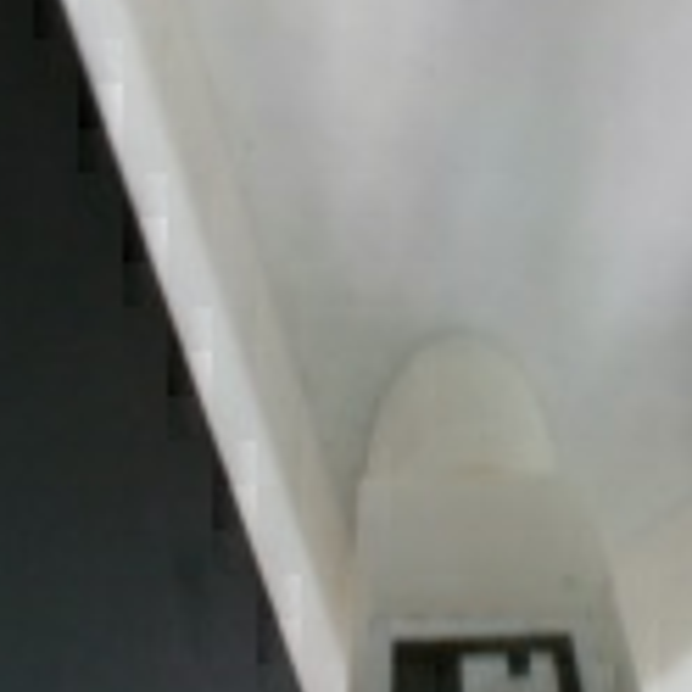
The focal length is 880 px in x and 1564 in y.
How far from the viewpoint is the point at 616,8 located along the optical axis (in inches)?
5.53

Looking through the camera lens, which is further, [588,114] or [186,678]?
[186,678]

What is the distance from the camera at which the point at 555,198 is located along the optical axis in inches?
5.79

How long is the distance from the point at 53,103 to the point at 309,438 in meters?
0.06

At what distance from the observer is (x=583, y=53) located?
0.467 ft

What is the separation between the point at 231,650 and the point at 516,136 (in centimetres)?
7.4

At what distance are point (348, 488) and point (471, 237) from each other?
0.04 m

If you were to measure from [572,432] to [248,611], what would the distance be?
0.06 metres

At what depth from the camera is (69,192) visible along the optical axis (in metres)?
0.15

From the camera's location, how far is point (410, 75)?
14.5 centimetres

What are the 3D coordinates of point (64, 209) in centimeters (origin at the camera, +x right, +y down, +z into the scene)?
(-4.6, -1.3, 15.3)

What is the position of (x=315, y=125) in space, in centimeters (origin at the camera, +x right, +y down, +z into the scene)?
(-0.5, -2.0, 14.7)

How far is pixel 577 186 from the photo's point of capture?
0.481ft

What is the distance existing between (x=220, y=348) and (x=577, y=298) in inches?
2.38

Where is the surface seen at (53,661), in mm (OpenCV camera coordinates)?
(-53, 33, 168)

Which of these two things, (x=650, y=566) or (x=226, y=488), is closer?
(x=650, y=566)

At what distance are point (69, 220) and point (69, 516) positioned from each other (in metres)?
0.03

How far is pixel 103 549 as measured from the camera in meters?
0.16

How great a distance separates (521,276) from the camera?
0.491 feet

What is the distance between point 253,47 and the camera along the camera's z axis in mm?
145
